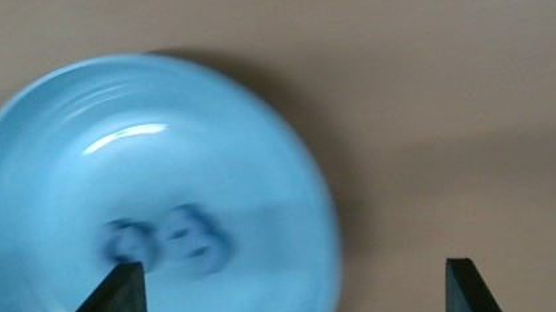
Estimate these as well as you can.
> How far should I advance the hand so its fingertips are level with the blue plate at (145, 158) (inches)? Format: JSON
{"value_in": 3.8}
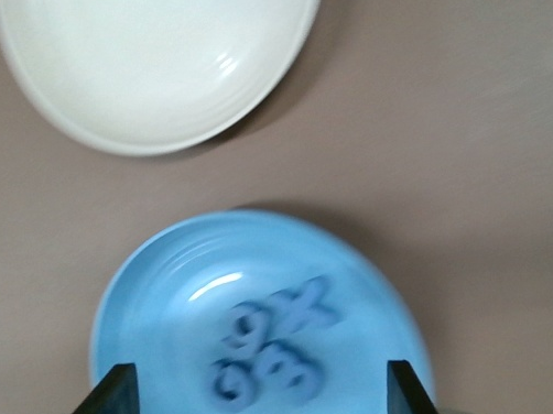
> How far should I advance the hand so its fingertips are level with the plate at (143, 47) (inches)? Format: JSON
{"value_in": 4.1}
